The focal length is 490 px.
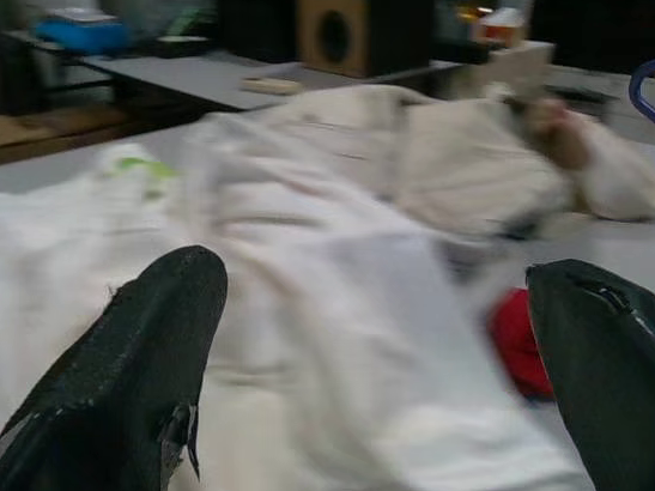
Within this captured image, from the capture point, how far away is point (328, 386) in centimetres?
19.1

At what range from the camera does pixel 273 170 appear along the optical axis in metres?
0.33

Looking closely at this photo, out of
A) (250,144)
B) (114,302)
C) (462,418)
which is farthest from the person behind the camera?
(250,144)

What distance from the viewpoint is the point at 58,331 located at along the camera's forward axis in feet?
0.74

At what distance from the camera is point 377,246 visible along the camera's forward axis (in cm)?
27.1

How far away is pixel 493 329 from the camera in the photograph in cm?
27.3

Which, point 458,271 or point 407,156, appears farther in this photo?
point 407,156

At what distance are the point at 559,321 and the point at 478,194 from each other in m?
0.30

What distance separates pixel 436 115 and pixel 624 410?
414 mm

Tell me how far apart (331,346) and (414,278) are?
88 mm

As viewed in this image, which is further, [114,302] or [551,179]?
[551,179]

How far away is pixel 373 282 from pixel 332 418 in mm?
93

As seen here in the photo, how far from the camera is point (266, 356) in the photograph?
19.2cm

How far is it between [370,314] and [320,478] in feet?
0.27

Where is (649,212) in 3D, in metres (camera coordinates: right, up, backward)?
(0.322, 0.033, -0.474)

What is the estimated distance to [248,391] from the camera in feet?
0.64

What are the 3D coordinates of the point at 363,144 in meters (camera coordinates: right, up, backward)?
(0.031, 0.087, -0.414)

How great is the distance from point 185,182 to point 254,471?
8.05 inches

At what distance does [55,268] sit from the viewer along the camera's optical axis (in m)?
0.27

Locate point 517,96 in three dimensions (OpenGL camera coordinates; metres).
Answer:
(0.184, 0.144, -0.461)

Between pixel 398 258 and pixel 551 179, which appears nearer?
pixel 398 258

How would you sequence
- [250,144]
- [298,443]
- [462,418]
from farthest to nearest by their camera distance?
[250,144], [462,418], [298,443]

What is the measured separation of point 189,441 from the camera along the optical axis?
8.2cm
